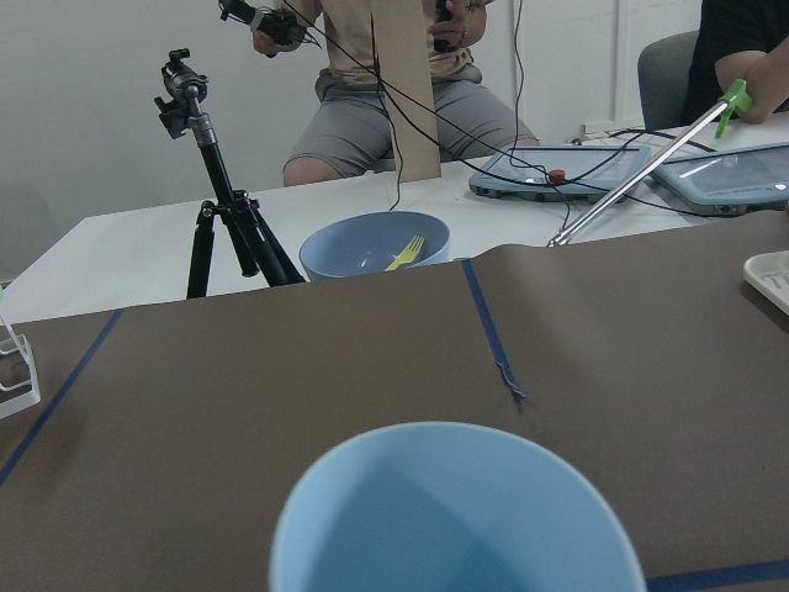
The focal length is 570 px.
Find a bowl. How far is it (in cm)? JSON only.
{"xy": [358, 246], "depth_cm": 80.8}
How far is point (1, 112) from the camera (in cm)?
228.1
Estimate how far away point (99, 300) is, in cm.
92.3
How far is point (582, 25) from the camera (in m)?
2.315
